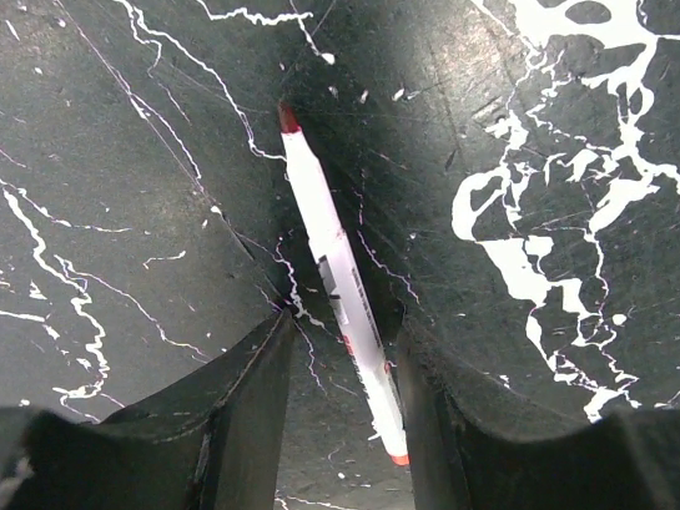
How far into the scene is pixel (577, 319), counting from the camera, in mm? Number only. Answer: 152
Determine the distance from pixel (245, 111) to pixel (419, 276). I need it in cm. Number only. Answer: 6.6
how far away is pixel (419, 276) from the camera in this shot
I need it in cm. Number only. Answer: 14.1
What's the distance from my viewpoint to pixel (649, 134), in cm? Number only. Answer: 11.7
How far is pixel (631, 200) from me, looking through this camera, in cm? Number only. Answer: 12.8
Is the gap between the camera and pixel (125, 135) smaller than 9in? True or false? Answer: true
